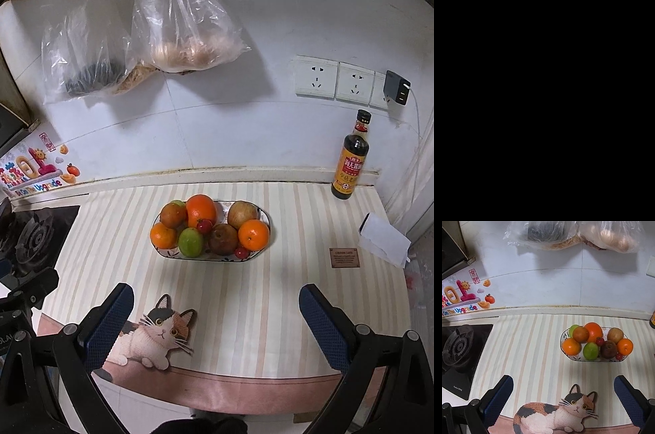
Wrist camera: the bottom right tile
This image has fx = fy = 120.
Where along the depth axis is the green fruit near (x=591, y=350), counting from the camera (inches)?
around 15.9 inches
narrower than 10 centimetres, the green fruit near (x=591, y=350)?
yes
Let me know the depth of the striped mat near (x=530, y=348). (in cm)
around 48.6 centimetres
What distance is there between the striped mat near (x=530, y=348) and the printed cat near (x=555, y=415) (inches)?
around 10.9 inches
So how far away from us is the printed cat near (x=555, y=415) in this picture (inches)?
around 13.4 inches
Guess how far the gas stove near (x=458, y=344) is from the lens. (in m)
around 0.489 metres
